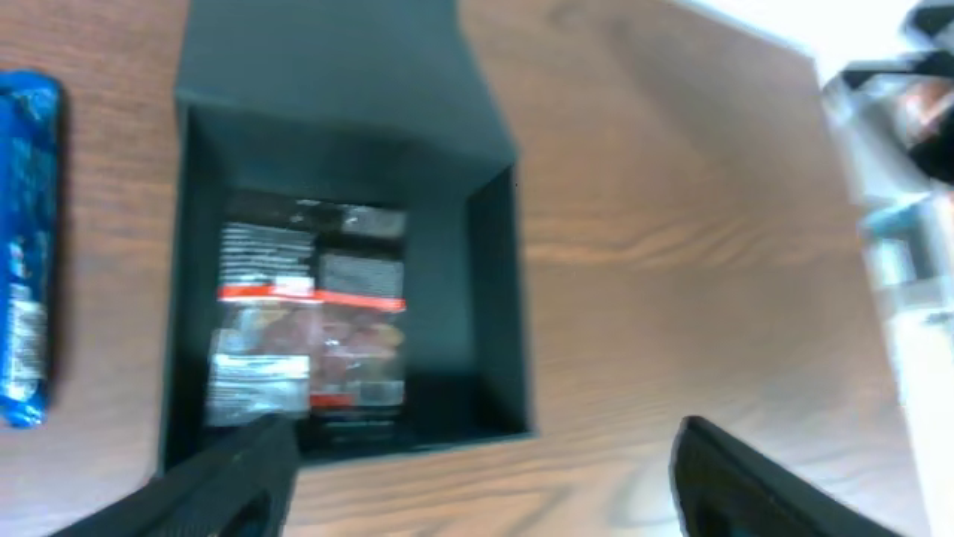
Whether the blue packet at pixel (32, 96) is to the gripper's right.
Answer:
no
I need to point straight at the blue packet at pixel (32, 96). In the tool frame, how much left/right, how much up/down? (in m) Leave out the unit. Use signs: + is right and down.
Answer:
-0.241, -0.042
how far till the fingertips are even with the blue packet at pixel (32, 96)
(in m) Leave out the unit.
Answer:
0.202
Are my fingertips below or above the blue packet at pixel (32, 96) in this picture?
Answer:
below
